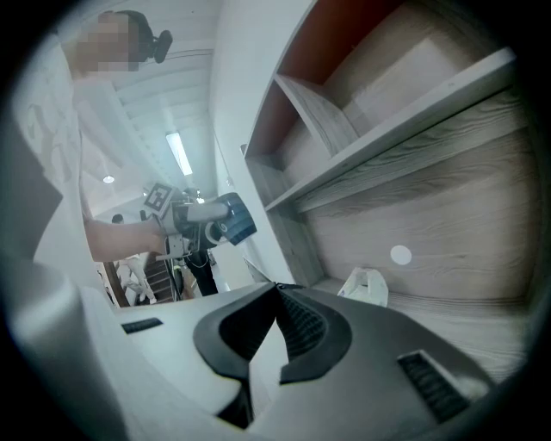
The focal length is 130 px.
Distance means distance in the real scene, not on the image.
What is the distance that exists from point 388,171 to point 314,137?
157 millimetres

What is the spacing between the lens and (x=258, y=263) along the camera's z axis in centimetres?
182.0

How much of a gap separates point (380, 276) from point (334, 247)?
6.57 inches

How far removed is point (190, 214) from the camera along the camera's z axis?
203 millimetres

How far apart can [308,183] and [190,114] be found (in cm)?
232.1

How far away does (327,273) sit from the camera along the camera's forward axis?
47.5 cm

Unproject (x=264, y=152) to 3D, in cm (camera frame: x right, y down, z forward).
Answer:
(-4.1, -25.4, 46.3)

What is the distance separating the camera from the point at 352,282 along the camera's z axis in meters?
0.27

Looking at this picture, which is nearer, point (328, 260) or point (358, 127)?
point (358, 127)

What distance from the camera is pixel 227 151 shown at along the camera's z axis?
1251mm

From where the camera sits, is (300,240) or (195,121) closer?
(300,240)

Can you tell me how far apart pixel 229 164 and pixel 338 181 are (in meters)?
1.36

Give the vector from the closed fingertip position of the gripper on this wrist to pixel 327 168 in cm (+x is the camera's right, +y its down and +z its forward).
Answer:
(8.4, -12.7, 7.1)

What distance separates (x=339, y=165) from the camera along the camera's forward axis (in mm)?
179

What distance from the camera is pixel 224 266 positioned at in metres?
1.31

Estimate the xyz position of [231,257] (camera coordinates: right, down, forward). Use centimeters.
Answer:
(-48.8, 42.7, 135.4)

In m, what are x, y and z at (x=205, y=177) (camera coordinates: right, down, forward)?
(-1.870, -1.081, 3.126)

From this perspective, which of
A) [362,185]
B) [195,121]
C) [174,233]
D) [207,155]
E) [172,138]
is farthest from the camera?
[207,155]

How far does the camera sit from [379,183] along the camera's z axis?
8.42 inches

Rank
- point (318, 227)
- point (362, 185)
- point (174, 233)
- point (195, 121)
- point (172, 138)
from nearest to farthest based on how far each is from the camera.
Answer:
point (174, 233) → point (362, 185) → point (318, 227) → point (172, 138) → point (195, 121)

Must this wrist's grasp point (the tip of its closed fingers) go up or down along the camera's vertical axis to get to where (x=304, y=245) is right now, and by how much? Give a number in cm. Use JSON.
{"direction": "down", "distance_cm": 5.3}

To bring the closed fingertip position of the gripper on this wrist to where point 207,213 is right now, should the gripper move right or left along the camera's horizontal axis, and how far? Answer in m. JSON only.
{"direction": "left", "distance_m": 0.115}

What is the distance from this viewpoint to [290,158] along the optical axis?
0.43 metres

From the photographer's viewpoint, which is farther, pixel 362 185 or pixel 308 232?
pixel 308 232

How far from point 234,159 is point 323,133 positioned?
3.779 ft

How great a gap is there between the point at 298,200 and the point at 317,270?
0.952 feet

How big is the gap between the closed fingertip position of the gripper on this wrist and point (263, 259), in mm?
1405
